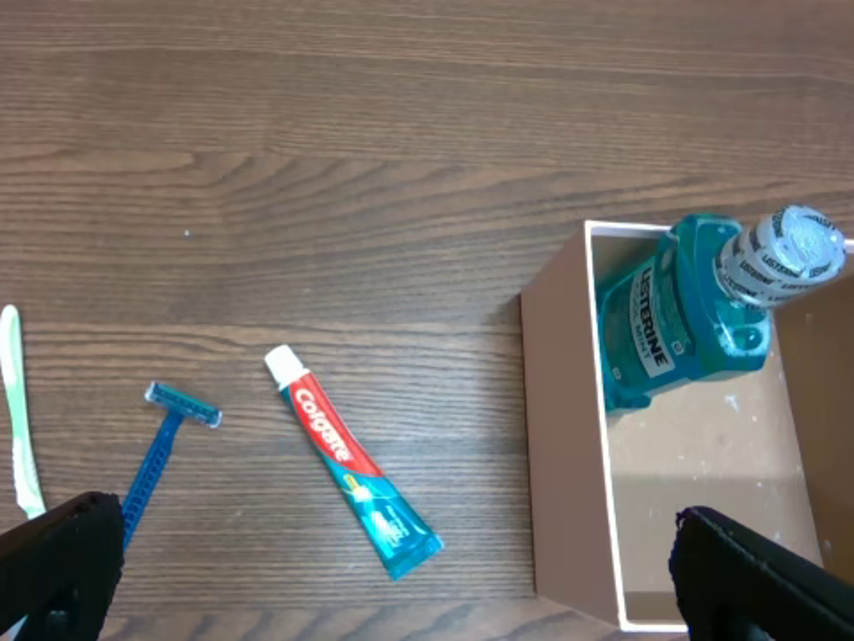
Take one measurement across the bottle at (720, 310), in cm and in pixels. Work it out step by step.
Actual size ~ 7.3 cm
Endpoints: (689, 216), (741, 373)
Apparent size = sqrt((741 - 689)**2 + (373 - 216)**2) = 165 px
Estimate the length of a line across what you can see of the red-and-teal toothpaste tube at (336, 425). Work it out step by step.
Actual size ~ 13.9 cm
Endpoints: (291, 349), (418, 563)
Apparent size = sqrt((418 - 291)**2 + (563 - 349)**2) = 249 px
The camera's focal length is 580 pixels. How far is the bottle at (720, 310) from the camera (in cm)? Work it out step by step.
Distance = focal length * actual size / apparent size = 580 * 7.3 / 165 = 25.7 cm
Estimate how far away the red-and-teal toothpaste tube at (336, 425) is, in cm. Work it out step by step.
Distance = focal length * actual size / apparent size = 580 * 13.9 / 249 = 32.4 cm
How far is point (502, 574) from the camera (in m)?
0.327
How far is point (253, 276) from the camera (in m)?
0.364
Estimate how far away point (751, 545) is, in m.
0.077
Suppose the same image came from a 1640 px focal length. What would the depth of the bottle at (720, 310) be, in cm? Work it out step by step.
Distance = focal length * actual size / apparent size = 1640 * 7.3 / 165 = 72.6 cm
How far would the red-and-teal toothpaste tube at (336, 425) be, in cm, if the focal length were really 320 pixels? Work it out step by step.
Distance = focal length * actual size / apparent size = 320 * 13.9 / 249 = 17.9 cm
